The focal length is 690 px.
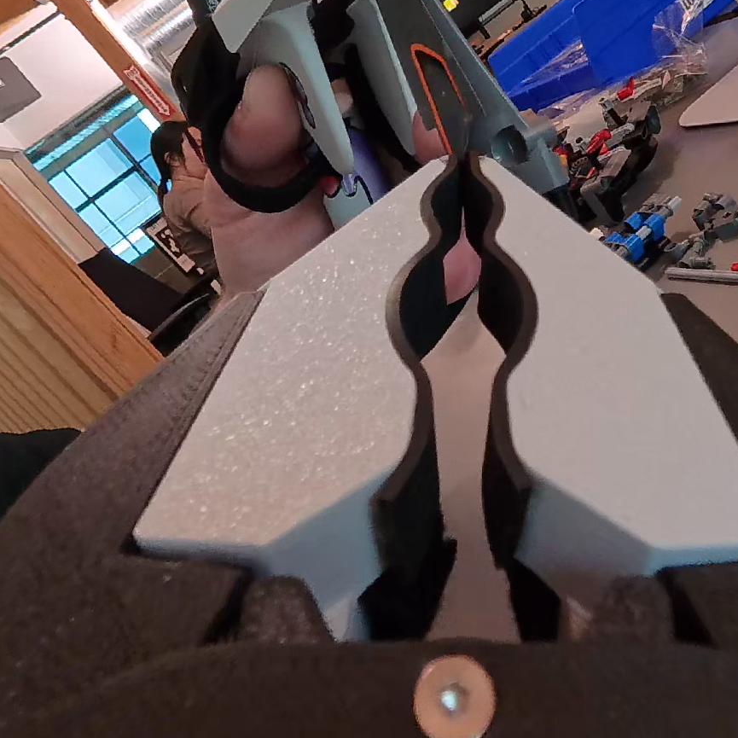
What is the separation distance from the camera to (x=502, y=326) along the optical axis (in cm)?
10.6

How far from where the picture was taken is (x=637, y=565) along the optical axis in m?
0.066

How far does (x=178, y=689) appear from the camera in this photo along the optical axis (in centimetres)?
5.8

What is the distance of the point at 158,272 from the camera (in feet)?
16.472

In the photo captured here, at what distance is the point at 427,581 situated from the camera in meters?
0.278

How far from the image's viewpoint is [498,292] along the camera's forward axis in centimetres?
10.2

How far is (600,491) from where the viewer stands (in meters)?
0.070

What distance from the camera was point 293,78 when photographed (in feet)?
0.634

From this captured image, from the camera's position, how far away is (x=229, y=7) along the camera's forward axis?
0.180 metres
